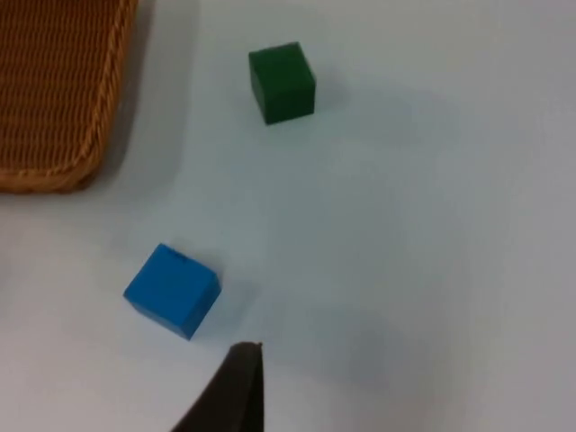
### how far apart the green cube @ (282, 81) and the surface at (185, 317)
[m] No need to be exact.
0.22 m.

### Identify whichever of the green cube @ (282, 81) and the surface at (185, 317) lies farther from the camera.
The green cube @ (282, 81).

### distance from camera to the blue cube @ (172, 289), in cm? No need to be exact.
40 cm.

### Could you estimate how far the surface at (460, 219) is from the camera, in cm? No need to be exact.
48 cm.

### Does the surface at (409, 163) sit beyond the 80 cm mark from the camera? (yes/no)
No.

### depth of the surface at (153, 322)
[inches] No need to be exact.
17 in.

